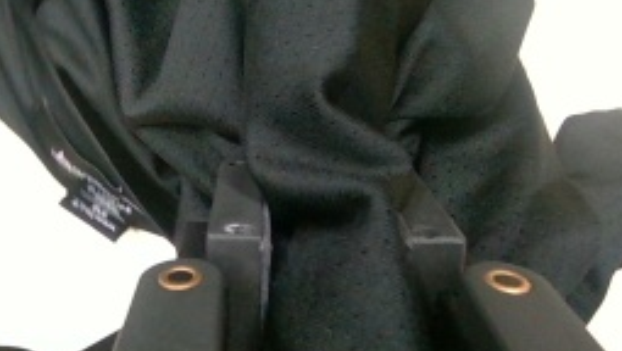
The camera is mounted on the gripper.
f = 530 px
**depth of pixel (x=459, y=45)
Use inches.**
4.1 in

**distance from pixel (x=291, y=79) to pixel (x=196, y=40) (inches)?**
0.9 in

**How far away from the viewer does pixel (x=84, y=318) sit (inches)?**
6.1 in

